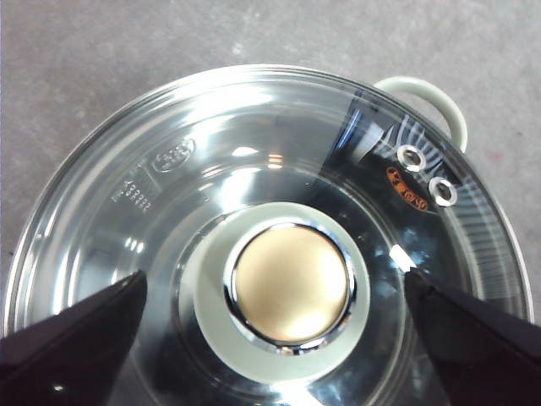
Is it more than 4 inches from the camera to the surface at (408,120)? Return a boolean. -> true
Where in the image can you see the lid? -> (170,194)
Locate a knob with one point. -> (287,288)
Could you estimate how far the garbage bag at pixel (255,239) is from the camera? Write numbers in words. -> no garbage bag in this image
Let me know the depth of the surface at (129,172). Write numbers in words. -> eight inches
